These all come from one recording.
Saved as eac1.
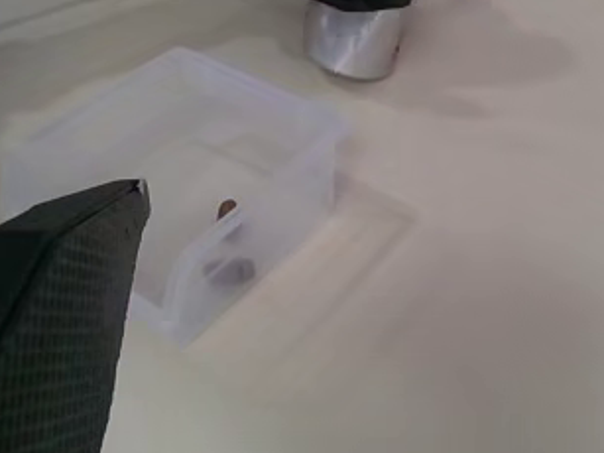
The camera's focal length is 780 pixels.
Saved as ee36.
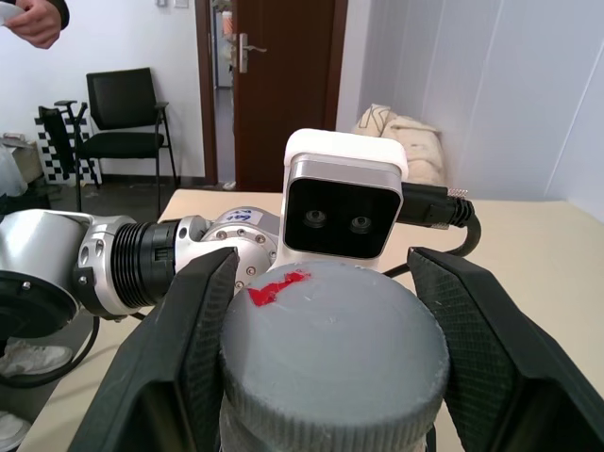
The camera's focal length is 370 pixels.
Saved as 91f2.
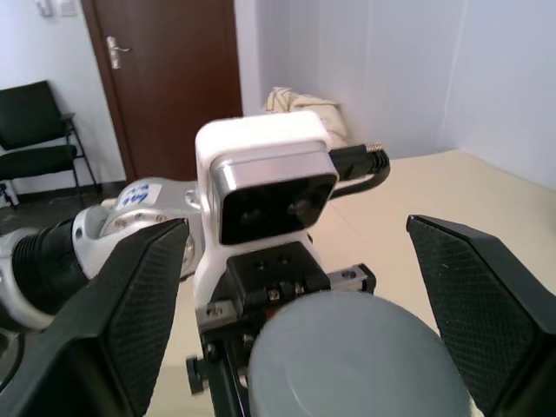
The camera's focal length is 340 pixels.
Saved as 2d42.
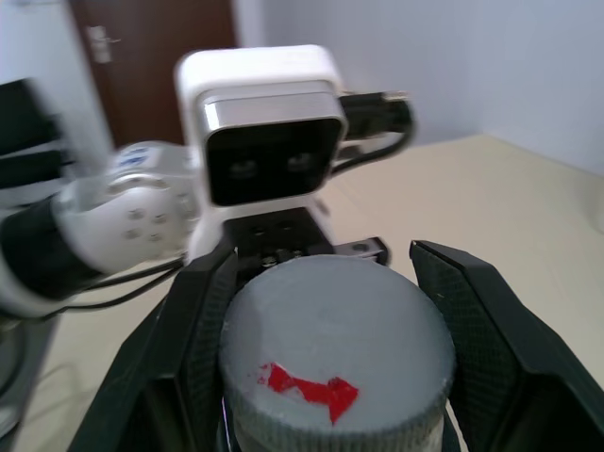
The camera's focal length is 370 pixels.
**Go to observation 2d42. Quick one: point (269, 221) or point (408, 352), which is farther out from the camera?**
It would be point (269, 221).

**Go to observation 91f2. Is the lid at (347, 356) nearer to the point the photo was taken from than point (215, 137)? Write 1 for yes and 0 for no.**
1

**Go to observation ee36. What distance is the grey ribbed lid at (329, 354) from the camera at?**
The depth is 72 mm.

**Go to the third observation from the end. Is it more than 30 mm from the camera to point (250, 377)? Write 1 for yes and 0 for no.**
1

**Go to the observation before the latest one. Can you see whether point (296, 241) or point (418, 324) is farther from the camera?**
I think point (296, 241).

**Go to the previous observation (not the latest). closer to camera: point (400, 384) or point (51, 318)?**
Point (400, 384).

